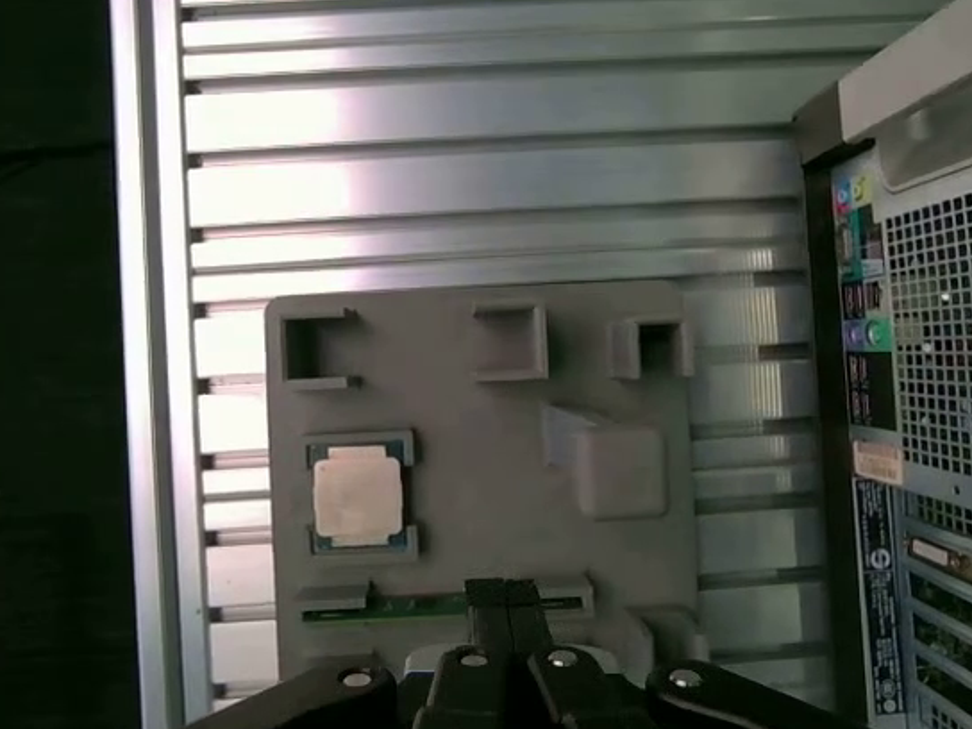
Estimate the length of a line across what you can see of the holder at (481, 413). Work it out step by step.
Physical size ≈ 21.9 cm
Edge pixels: (269, 496), (691, 476)
Size in the image = √((691 − 269)² + (496 − 476)²) = 422 px
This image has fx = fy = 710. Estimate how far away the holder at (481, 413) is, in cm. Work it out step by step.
Distance from the camera = focal length × physical size / size in the image = 710 × 21.9 / 422 = 36.8 cm
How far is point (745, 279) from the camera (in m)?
0.38
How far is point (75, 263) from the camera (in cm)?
119.9
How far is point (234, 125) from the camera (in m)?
0.38
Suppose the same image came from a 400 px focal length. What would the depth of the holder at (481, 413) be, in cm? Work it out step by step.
Distance from the camera = focal length × physical size / size in the image = 400 × 21.9 / 422 = 20.8 cm
